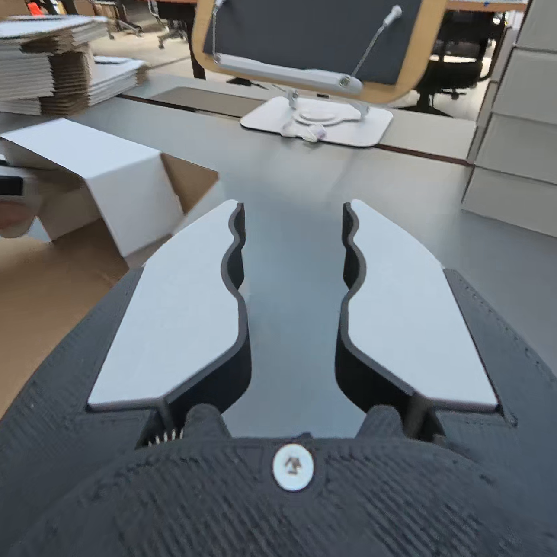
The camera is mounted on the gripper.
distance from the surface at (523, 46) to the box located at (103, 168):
0.315 metres
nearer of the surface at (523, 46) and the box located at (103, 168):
the box located at (103, 168)
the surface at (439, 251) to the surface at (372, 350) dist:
0.276 metres
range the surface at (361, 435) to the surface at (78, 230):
0.362 metres
